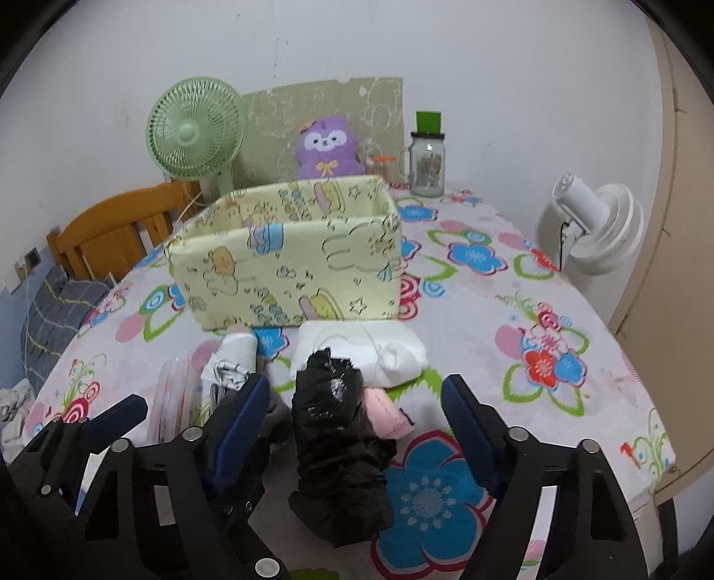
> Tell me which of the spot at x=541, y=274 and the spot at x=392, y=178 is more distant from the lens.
the spot at x=392, y=178
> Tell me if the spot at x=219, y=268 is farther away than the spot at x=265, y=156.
nope
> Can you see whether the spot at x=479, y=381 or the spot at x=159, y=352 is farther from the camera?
the spot at x=159, y=352
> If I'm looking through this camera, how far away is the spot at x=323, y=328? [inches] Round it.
8 in
